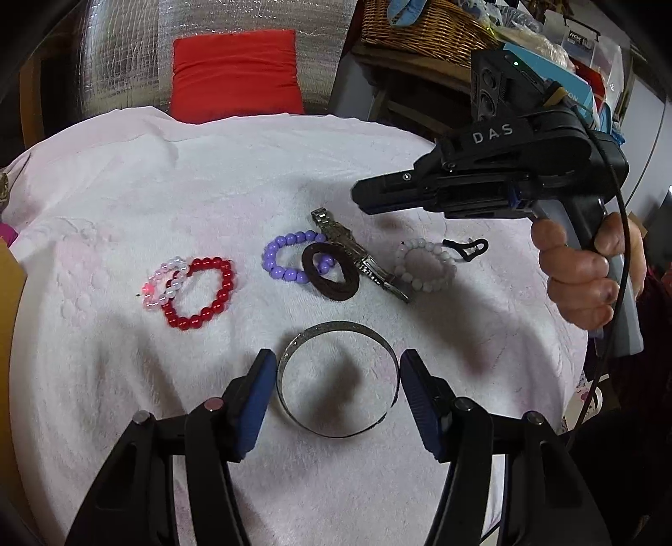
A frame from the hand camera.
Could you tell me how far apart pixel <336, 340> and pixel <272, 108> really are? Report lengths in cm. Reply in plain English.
71 centimeters
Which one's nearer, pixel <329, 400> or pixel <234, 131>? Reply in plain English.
Pixel <329, 400> sits closer.
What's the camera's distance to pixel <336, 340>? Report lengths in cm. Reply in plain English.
16 centimeters from the camera.
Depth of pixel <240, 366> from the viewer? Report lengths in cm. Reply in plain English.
Approximately 14 centimeters.
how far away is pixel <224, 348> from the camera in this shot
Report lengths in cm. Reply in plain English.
Pixel <224, 348> sits about 15 centimeters away.
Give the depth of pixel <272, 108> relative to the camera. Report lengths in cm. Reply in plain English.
59 centimeters or so.
